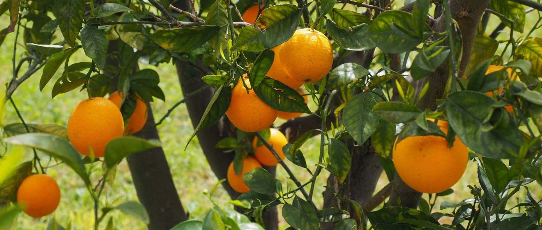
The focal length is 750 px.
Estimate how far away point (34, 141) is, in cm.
58.1
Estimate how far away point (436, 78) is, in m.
0.833
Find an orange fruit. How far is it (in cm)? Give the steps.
Pixel: (430, 161)
Endpoints: (393, 162), (468, 161)
Span in the image = sqrt((468 - 393)^2 + (162 - 161)^2) = 75 px
Physical span: about 7.5 cm
Depth = focal length * physical span / span in the image = 750 * 7.5 / 75 = 75.0 cm
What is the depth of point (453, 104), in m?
0.682
